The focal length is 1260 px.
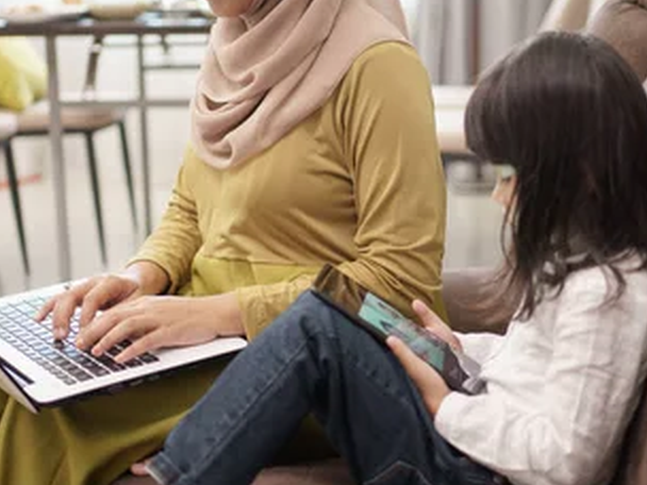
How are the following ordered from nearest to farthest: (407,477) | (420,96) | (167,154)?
(407,477)
(420,96)
(167,154)

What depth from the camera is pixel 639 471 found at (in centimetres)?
109

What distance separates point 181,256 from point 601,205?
2.32ft

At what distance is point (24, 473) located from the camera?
4.45 ft

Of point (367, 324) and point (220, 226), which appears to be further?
point (220, 226)

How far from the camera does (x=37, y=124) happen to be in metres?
3.83

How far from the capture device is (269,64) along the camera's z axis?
1507 mm

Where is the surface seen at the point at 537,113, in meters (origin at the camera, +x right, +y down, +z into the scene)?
(0.19, -0.12, 1.13)

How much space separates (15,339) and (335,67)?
48 centimetres

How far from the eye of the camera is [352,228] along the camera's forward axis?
1.52 m

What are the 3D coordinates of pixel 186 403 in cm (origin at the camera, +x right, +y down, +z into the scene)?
(-15, 18, 140)

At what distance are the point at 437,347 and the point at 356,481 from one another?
0.16 m

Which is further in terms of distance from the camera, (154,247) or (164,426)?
(154,247)

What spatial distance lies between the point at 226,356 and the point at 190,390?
2.1 inches

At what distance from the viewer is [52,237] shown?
4.23 meters

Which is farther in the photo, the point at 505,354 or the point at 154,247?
the point at 154,247

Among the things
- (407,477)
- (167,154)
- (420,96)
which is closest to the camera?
(407,477)

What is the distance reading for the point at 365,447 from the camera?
1.25 meters

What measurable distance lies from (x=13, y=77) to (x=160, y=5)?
1.86ft

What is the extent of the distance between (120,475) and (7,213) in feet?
11.2

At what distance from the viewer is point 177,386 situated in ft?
4.63

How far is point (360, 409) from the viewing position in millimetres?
1231

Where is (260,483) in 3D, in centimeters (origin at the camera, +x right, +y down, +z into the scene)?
(-7, 25, 133)
